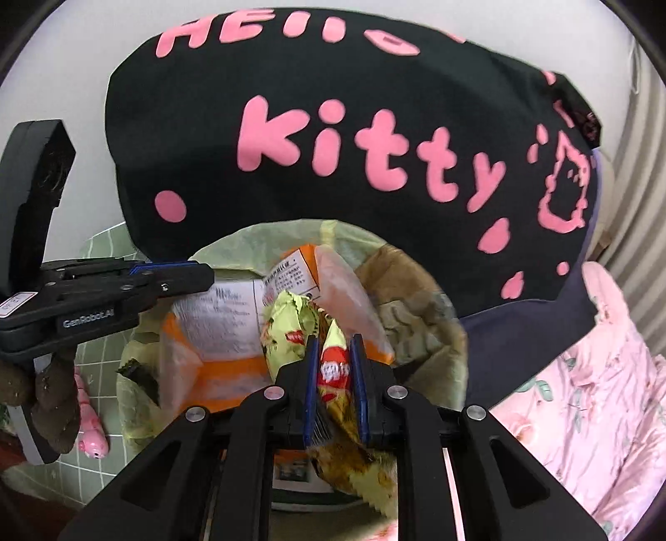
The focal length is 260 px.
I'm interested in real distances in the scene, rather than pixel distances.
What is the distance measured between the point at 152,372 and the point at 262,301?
0.092 metres

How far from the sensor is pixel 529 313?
1.542 ft

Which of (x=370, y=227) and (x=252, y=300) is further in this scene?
(x=370, y=227)

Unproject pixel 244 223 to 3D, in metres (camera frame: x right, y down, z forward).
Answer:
(-0.079, -0.050, 0.213)

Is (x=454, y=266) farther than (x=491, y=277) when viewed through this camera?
No

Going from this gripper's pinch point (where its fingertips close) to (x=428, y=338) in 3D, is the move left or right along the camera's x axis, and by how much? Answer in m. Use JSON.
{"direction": "right", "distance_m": 0.052}

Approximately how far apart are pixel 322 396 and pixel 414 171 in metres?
0.205

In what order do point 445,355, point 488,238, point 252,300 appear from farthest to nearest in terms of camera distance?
1. point 488,238
2. point 252,300
3. point 445,355

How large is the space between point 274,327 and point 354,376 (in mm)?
58

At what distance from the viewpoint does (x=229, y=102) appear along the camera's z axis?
16.1cm

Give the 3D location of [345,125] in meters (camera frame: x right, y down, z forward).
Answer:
(0.009, -0.126, 0.184)

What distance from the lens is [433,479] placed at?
0.044 m

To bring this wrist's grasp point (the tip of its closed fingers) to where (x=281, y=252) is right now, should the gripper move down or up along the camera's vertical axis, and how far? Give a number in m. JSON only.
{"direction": "up", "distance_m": 0.056}

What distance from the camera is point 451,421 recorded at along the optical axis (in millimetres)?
71

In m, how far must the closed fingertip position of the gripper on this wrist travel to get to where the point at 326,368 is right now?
0.029

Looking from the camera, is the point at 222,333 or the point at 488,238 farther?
the point at 488,238

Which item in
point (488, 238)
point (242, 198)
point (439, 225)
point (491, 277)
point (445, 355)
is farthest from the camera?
point (491, 277)

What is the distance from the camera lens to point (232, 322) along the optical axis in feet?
0.524

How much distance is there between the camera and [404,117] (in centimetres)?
19.0

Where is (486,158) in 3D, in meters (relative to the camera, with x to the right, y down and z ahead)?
(0.166, -0.133, 0.223)

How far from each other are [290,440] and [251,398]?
1.9cm

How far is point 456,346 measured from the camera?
119 millimetres

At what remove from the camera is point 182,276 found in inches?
5.34

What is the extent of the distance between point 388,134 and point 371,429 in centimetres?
21.5

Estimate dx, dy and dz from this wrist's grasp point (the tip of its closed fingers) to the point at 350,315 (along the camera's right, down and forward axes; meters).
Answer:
(0.008, -0.016, 0.017)

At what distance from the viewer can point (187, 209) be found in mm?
202

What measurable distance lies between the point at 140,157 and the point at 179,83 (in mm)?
77
